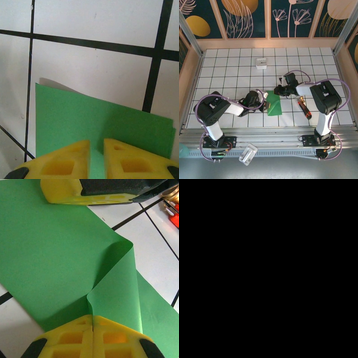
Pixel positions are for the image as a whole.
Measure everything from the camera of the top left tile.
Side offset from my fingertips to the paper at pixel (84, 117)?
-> left 0.007 m
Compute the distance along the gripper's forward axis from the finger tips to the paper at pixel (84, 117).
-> 0.018 m
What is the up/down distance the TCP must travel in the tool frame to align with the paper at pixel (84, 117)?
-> up 0.007 m
